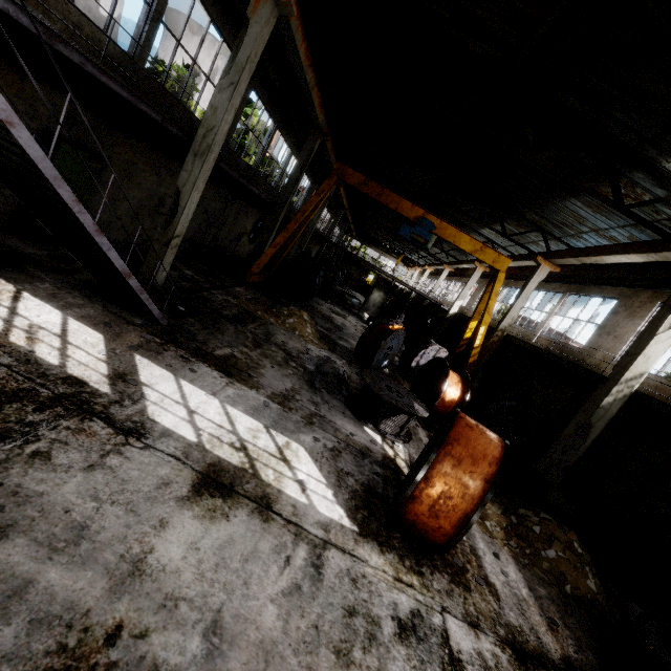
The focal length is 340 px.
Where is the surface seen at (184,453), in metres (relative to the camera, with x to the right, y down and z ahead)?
(-2.04, 1.58, 4.51)

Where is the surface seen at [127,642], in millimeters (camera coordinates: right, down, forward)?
(-1575, 2321, 2539)

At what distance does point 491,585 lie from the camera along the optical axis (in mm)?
5309

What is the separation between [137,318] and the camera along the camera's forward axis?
7.29 m

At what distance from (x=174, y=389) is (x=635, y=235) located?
16859 millimetres

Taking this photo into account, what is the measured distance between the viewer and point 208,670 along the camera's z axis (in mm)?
2631

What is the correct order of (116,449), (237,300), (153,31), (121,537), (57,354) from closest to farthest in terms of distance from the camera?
(121,537)
(116,449)
(57,354)
(153,31)
(237,300)

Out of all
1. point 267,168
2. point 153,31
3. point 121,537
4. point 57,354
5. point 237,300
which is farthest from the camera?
point 267,168

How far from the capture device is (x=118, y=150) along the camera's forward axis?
31.7 feet

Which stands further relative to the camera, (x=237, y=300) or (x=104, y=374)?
(x=237, y=300)

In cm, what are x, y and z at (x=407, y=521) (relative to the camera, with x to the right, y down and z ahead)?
(106, 276, 497)

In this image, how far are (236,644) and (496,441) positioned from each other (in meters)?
4.05

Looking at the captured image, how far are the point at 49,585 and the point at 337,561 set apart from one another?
289 centimetres

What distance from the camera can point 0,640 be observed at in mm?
2230

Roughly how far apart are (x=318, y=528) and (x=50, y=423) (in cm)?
351

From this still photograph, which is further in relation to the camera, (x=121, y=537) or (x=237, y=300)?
(x=237, y=300)

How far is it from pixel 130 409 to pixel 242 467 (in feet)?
5.82

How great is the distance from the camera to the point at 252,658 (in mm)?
2846

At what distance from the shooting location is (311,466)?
5715 mm

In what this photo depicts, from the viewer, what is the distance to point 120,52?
27.0 ft

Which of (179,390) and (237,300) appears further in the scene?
(237,300)

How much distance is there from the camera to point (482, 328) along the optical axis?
15.6 metres

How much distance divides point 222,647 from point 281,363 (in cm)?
668
